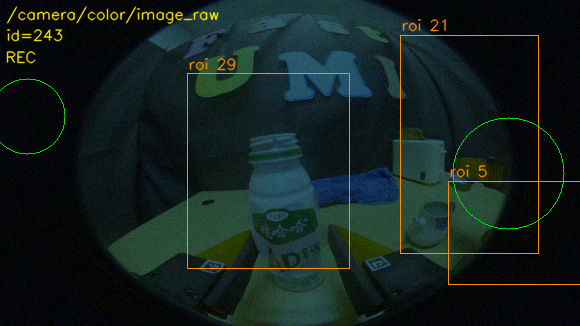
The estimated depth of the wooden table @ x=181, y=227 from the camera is 0.261 meters.
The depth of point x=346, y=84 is 0.439 meters.
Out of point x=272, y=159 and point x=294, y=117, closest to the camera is point x=272, y=159.
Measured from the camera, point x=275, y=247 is 0.088 meters away.
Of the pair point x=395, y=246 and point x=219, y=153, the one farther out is point x=219, y=153.
